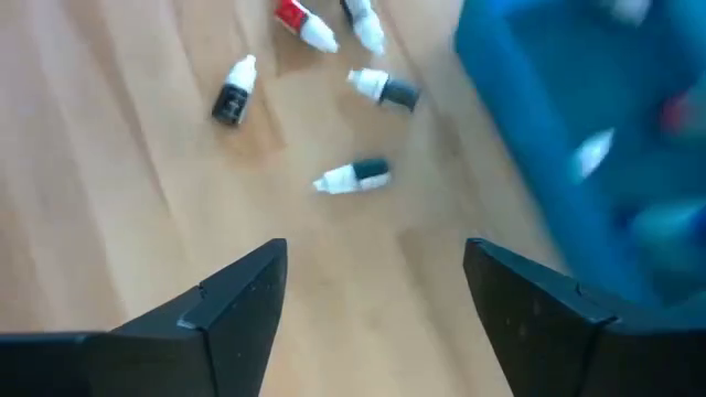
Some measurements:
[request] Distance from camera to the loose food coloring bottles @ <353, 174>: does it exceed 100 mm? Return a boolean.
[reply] true
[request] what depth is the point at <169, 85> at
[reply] about 240 mm
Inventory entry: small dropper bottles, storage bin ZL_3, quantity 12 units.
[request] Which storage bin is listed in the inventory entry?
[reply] The storage bin listed is ZL_3.
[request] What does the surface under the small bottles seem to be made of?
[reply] Light-coloured wood
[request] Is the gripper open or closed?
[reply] It is open
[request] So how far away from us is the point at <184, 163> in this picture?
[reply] about 234 mm
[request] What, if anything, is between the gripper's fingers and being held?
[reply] The gripper isn't holding anything.
